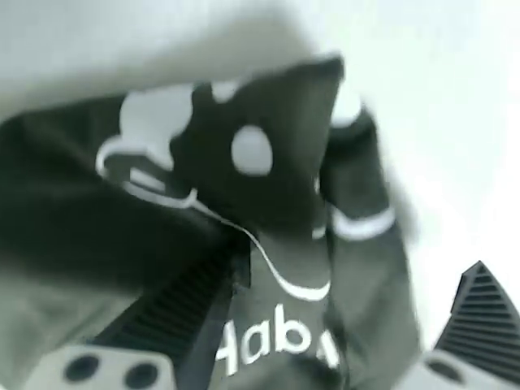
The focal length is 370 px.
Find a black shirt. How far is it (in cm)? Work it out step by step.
Pixel: (267, 171)
Edges: (42, 277), (394, 218)
Size in the image = sqrt((394 - 42)^2 + (277 - 218)^2) = 357 px
True size ≈ 11.0 cm
Distance from the camera = focal length * true size / size in the image = 370 * 11.0 / 357 = 11.4 cm
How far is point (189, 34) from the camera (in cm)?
10.8
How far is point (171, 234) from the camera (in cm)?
11.6
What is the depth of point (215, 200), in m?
0.111
